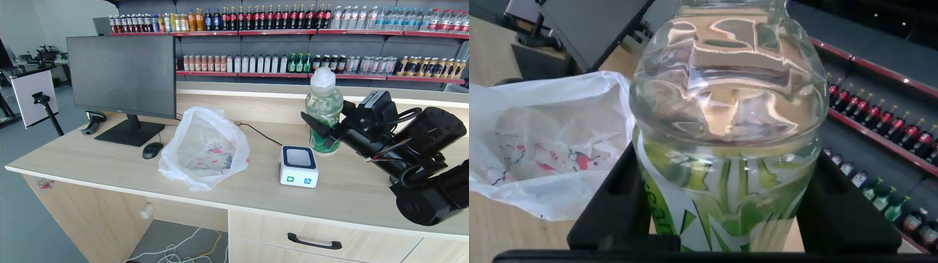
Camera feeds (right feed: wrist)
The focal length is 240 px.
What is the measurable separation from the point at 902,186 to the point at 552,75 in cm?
217.2

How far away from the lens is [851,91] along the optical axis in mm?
1813

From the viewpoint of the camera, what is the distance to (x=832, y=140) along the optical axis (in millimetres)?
1998

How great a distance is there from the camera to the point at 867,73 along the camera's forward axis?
1669 mm

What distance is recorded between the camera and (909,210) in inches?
60.40

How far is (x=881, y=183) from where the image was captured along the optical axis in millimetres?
1652

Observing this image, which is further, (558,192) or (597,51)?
(597,51)

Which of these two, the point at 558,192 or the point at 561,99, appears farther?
the point at 561,99

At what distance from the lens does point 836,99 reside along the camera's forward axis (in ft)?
5.94

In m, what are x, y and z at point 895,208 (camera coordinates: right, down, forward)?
(1.252, 0.497, 1.542)

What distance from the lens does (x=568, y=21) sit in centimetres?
61.3

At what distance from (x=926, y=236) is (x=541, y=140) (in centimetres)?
198.8

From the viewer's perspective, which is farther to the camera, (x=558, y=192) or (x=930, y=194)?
(x=930, y=194)

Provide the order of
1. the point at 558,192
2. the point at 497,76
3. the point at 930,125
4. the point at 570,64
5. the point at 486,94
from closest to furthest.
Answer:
the point at 558,192 < the point at 486,94 < the point at 497,76 < the point at 570,64 < the point at 930,125

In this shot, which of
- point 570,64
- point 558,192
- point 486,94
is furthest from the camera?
point 570,64

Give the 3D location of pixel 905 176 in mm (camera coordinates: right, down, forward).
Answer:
(1432, 312, 1675)

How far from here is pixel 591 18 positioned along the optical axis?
1.836ft

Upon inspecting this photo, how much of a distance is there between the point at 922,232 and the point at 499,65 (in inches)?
83.94

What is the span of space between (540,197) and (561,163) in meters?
0.12

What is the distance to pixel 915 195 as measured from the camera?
1644 mm

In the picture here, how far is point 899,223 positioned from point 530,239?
196.5 centimetres

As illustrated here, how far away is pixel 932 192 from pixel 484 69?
2.32 metres

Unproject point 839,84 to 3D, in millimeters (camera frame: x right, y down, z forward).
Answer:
(1081, -378, 1876)
